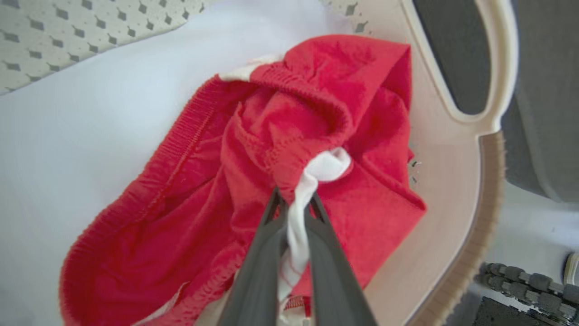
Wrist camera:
Prompt: depth from camera for point (525, 95)
Response: around 19 cm

Prompt: depth from camera for point (449, 195)
Response: around 13 cm

Prompt: depth from camera for point (462, 283)
Response: around 10 cm

Prompt: depth from camera for point (208, 40)
Response: around 17 cm

Prompt: depth from camera for point (124, 168)
Response: around 16 cm

Prompt: depth from camera for point (444, 280)
Response: around 11 cm

Prompt: How far back from the lens is point (59, 31)?
Response: around 12 cm

